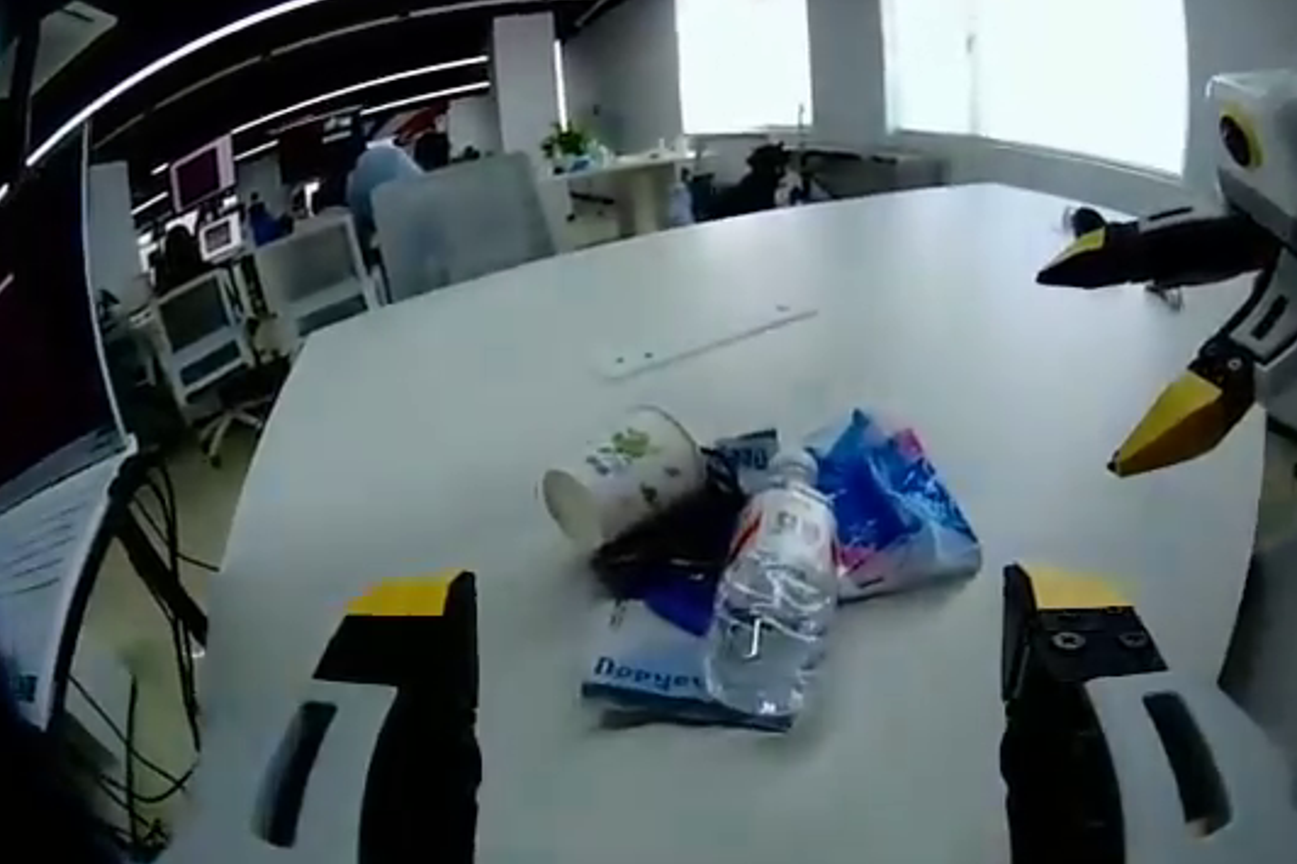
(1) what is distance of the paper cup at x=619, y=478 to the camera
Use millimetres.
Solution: Around 273 mm.
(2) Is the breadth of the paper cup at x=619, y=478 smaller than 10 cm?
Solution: Yes.
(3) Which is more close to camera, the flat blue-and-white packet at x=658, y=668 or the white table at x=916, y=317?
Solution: The flat blue-and-white packet.
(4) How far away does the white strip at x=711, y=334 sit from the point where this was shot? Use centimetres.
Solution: Around 61.4 cm.
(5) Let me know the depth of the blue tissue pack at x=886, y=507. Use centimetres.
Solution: Around 28.5 cm.
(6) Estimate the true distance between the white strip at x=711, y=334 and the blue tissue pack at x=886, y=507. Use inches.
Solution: Around 14.4 in.
